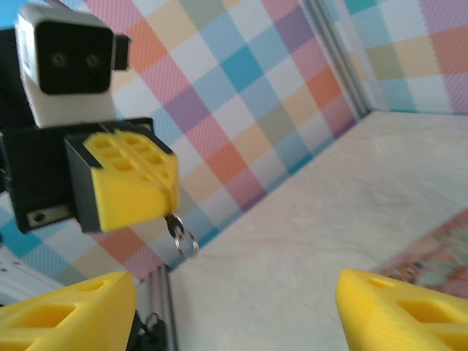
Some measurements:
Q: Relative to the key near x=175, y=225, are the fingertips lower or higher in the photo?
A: Lower
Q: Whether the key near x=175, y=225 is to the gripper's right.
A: No
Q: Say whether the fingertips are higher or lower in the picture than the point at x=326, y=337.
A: Higher
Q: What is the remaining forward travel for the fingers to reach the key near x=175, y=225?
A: Around 0.053 m
